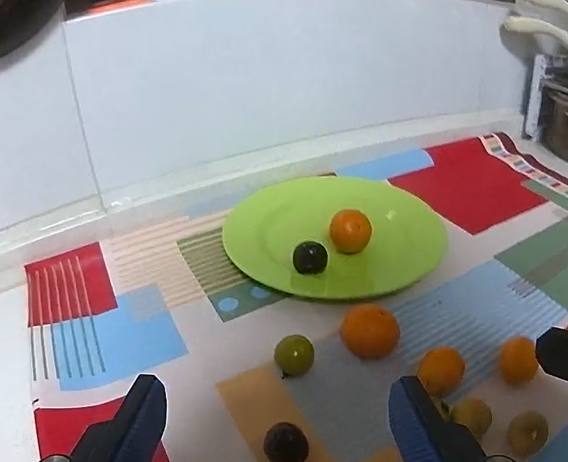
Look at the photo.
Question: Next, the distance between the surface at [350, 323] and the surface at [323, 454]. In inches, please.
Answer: It comes to 3.6 inches.

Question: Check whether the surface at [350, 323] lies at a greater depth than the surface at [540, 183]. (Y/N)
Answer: N

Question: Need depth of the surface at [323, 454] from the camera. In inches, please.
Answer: 9.1 inches.

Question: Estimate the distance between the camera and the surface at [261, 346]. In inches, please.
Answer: It's roughly 12.2 inches from the lens.

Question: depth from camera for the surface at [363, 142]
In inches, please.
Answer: It's about 21.2 inches away.

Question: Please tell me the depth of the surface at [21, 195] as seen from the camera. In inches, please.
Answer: About 14.7 inches.

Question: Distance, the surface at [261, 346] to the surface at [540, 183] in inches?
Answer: That's roughly 18.8 inches.

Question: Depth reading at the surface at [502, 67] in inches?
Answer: 24.3 inches from the camera.

